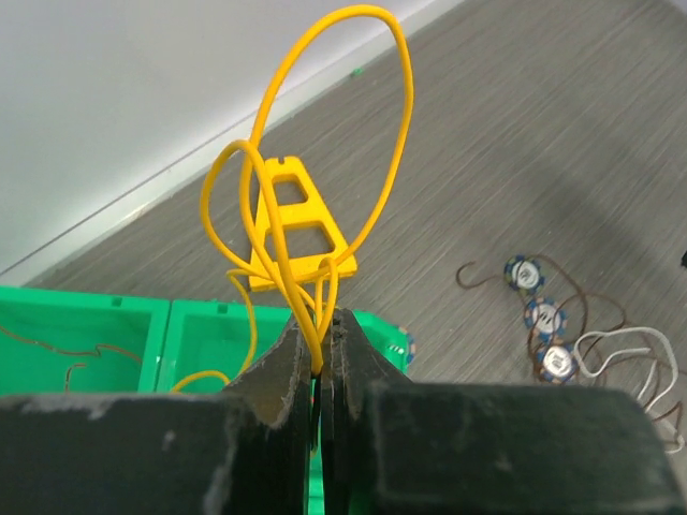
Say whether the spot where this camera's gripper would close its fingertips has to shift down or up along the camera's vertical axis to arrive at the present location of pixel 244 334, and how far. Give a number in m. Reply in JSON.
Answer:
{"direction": "down", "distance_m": 0.042}

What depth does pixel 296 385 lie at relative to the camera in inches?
3.25

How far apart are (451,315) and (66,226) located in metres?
0.36

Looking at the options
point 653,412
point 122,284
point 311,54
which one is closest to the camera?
point 122,284

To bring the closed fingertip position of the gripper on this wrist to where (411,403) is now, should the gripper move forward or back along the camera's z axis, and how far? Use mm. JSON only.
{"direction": "back", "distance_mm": 116}

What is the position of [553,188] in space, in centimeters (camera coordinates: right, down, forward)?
(22.4, -7.4, 49.8)

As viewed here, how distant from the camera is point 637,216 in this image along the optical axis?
19.71 inches

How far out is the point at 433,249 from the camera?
0.45 m

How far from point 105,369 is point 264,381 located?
0.34 metres

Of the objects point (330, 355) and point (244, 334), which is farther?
point (244, 334)

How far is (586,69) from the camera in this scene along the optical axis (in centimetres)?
57.1

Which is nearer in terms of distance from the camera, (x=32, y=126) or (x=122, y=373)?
(x=32, y=126)

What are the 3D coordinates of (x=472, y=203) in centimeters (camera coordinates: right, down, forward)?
(13.2, -5.5, 47.7)

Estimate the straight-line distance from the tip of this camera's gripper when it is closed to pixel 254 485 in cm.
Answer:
11.0

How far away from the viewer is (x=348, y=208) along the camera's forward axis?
45.4cm

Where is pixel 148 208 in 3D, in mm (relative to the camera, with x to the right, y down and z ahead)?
(-182, -46, 428)

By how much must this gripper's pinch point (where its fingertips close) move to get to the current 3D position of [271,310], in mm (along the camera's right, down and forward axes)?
(-45, 19, 179)

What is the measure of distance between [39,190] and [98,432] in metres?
0.41

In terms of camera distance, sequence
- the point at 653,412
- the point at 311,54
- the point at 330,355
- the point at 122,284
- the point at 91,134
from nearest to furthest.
1. the point at 330,355
2. the point at 91,134
3. the point at 122,284
4. the point at 653,412
5. the point at 311,54

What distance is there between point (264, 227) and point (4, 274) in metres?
0.23

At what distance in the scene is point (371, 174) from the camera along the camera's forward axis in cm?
47.2

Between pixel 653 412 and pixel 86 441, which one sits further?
pixel 653 412

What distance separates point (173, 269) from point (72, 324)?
0.299ft

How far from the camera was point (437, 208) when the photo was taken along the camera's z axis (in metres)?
0.47

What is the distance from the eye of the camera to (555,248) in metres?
0.47

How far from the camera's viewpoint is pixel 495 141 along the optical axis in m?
0.51
